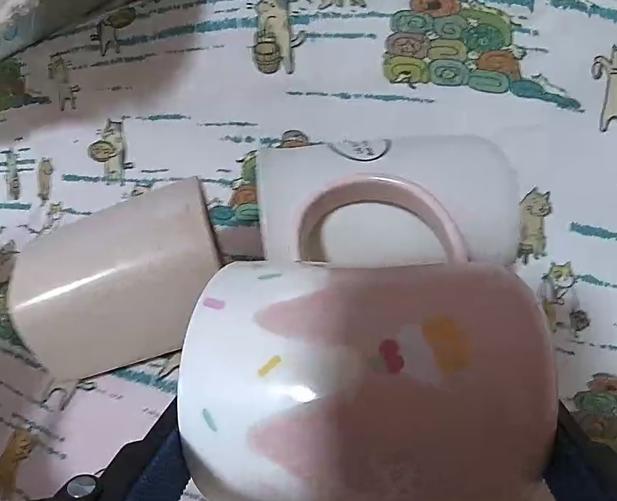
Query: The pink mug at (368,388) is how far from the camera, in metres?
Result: Somewhere near 0.09 m.
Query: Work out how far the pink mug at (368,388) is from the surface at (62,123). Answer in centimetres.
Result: Approximately 34 cm.
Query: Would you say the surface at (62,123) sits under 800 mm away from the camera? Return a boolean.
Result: true
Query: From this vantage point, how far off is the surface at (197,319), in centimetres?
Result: It's 10 cm away.
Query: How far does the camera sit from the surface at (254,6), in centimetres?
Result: Its depth is about 22 cm.
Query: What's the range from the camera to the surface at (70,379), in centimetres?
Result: Its depth is about 18 cm.
